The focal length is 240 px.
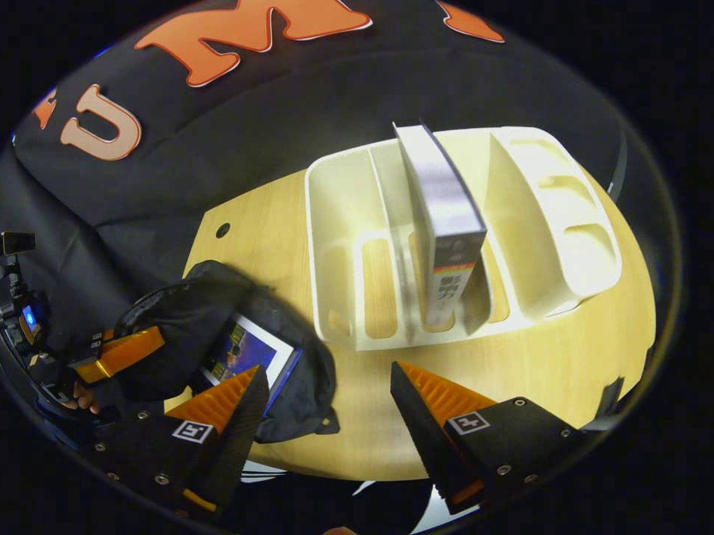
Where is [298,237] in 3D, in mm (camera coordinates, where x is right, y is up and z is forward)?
(-118, 70, 473)

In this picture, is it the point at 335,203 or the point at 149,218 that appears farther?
the point at 149,218

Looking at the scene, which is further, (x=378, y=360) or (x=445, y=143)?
(x=378, y=360)

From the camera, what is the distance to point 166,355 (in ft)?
0.70

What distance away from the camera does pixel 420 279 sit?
346mm

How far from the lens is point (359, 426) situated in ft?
0.86

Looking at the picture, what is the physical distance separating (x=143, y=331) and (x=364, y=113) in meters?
0.58

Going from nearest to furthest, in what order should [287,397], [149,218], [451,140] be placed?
[451,140] → [287,397] → [149,218]

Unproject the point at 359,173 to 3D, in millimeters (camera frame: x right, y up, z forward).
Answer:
(7, 138, 290)

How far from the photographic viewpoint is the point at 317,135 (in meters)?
0.47

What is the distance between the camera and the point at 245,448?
0.07m

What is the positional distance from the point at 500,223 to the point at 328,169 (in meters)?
0.26

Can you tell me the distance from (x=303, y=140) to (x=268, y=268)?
35.2 cm

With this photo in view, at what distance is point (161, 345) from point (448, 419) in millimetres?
308

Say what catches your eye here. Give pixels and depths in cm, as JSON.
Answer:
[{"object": "blue cover", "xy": [247, 353], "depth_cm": 32.3}, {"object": "white bookshelf", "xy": [355, 223], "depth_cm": 38.0}]

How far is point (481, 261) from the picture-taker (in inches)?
7.62

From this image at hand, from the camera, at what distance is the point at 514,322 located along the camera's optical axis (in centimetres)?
26.5

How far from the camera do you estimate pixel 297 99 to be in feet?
1.18
